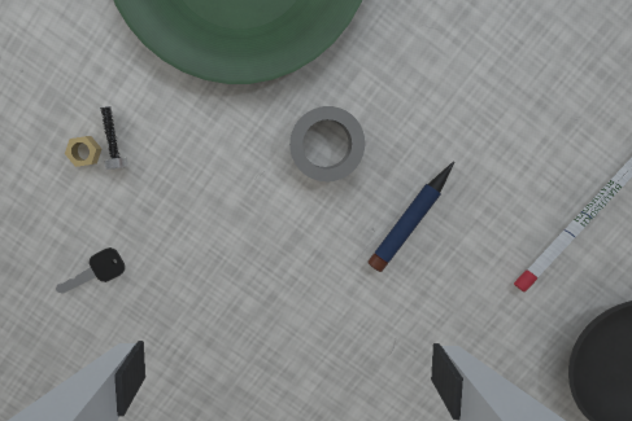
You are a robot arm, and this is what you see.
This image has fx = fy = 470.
**Could you work out how far sideways the hand has to go to line up with the bolt?**
Compared with the fingertips, the bolt sits off to the side by 119 mm left.

**Which is closest to the pincers, the pencil located at (587,214) or the roll of tape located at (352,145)?**
Of the pencil located at (587,214) and the roll of tape, the fingers are closer to the roll of tape.

**gripper axis vs point (138,91): inside 50 mm? Reply YES or NO.**
NO

**How far does point (598,270) sit to either side of the jaws?**
In the left-right direction, point (598,270) is displaced from the claw by 221 mm right.

**How far across, left or right, is the key from the jaws?**
To line the gripper up with the key, it needs to move 136 mm left.

**Depth estimate for the nut, please.**
The nut appears at a camera distance of 322 mm.

**How far does the camera sit from the key?**
The distance from the camera to the key is 337 mm.

